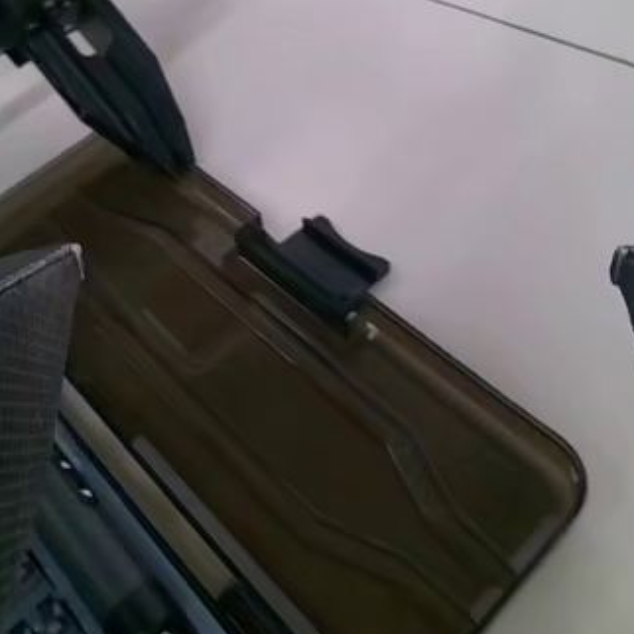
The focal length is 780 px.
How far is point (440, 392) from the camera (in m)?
0.228
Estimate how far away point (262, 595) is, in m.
0.199
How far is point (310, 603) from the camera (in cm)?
19.6
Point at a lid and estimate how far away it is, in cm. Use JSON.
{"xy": [365, 483], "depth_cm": 21.4}
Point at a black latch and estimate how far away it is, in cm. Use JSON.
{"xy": [317, 266], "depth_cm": 25.4}
